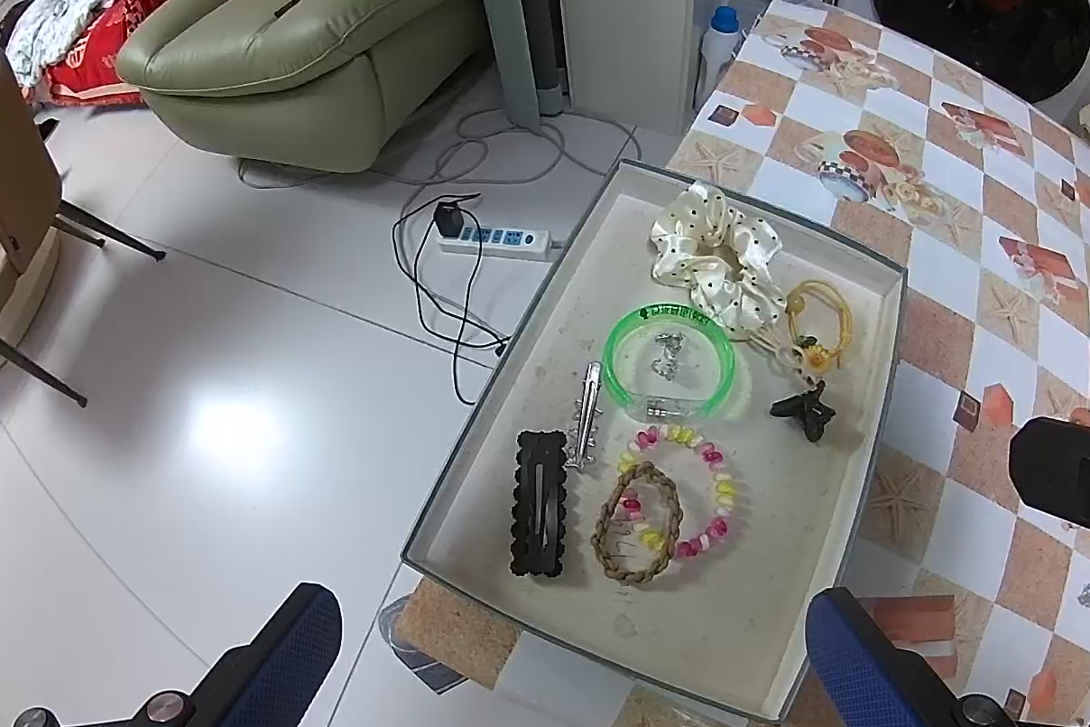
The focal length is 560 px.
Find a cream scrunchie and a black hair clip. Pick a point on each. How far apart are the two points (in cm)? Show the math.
Cream scrunchie: at (701, 225), depth ≈ 32.0 cm
Black hair clip: at (536, 546), depth ≈ 28.8 cm
Gap in the image plane ≈ 21.1 cm
Depth gap = 32.0 - 28.8 = 3.2 cm
Straight-line distance = √(gap in the image plane² + depth gap²) = √(21.1² + 3.2²) = 21.3 cm
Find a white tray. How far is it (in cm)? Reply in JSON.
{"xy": [716, 629], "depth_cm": 27.7}
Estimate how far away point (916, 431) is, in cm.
30.8
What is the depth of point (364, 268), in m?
1.064
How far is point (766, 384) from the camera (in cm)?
32.0
